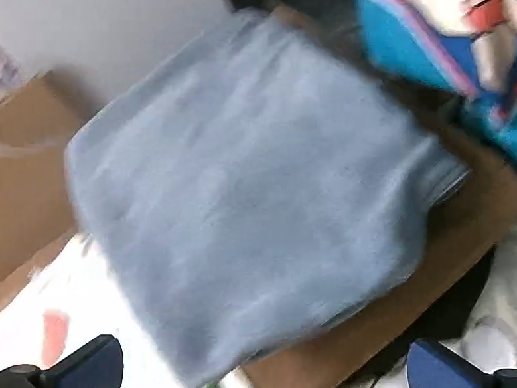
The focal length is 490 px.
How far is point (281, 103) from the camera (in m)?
0.389
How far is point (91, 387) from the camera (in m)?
0.109
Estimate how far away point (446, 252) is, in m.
0.358
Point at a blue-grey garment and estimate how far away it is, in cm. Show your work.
Location: (254, 193)
Opposite edges: (119, 281), (390, 98)
Apparent size = sqrt((390 - 119)**2 + (281 - 98)**2) = 327 px
Physical size ~ 24.9 cm
Depth = focal length * physical size / apparent size = 490 * 24.9 / 327 = 37.3 cm
